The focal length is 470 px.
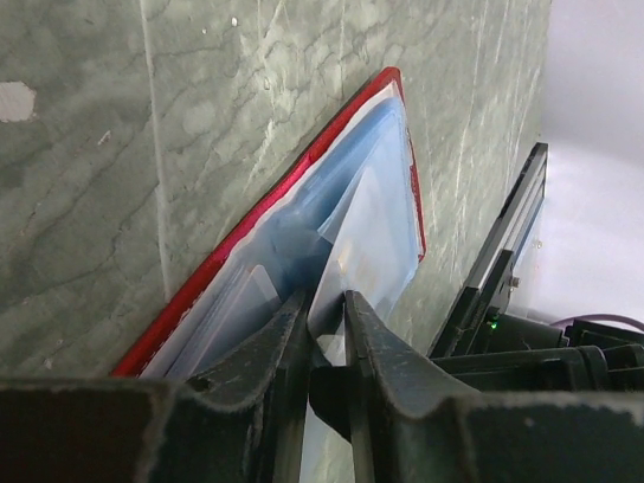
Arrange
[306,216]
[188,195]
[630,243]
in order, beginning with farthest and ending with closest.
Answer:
1. [630,243]
2. [306,216]
3. [188,195]

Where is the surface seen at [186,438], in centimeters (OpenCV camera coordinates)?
(-1.1, 1.6, 3.8)

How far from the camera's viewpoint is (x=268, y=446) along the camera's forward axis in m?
0.059

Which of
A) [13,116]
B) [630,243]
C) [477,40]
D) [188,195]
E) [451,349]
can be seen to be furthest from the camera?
[630,243]

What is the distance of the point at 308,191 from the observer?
0.447 feet

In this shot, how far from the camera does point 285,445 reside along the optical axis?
0.079 metres

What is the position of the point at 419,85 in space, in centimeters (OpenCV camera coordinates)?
(4.4, -7.1, 20.9)

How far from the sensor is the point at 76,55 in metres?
0.083

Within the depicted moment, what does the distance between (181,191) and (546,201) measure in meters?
0.597

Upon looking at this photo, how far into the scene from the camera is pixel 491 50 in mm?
294

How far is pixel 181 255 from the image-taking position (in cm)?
11.2

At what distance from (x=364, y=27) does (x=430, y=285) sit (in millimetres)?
161

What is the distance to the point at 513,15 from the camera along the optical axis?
0.323 m

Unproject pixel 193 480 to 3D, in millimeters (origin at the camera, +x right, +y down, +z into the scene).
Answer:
(-11, 21, 40)

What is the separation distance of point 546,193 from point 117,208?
606 mm

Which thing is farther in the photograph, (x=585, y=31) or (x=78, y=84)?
(x=585, y=31)

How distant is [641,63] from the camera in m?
0.454

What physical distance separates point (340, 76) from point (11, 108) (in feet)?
0.335

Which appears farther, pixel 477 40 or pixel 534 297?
pixel 534 297

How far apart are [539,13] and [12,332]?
0.447 metres

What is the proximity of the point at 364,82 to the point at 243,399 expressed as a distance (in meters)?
0.133

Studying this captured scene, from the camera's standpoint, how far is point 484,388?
0.138m

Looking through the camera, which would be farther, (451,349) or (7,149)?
(451,349)
